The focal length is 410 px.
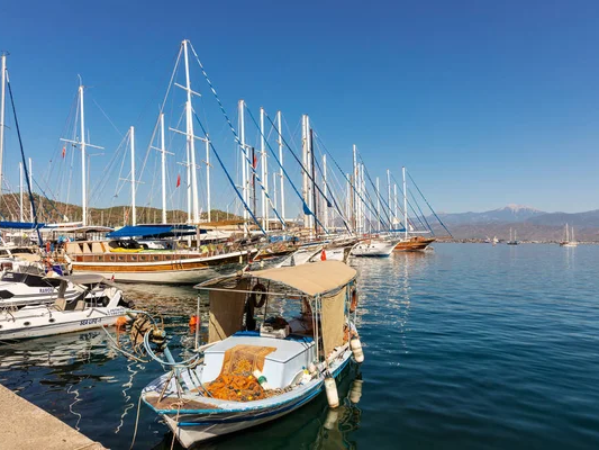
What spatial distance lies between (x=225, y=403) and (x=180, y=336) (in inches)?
430

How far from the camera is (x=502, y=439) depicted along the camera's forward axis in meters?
9.83

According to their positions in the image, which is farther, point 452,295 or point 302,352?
point 452,295

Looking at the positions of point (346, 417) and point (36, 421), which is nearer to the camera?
point (36, 421)

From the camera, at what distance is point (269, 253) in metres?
39.1

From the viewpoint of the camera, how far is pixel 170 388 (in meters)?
9.42

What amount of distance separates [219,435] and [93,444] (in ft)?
10.7

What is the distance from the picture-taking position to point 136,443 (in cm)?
919

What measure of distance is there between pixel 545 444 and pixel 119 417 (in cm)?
1048

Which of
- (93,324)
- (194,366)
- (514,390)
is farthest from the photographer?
(93,324)

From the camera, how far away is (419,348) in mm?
17643

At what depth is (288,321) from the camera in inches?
575

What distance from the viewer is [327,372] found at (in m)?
11.1

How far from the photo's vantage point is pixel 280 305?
2764 centimetres

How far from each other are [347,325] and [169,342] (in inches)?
319

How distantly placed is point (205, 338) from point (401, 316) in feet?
39.2

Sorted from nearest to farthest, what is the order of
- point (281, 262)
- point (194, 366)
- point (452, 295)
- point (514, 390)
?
point (194, 366)
point (514, 390)
point (452, 295)
point (281, 262)

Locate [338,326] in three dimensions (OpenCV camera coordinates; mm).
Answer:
(1220, 3189, 12752)

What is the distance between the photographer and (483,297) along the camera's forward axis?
105ft

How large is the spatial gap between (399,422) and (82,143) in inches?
1694

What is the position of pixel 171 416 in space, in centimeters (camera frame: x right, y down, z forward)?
(-263, 394, 825)

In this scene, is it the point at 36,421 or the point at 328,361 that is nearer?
the point at 36,421

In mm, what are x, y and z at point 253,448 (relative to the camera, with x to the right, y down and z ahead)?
(-1037, 4996, 9052)
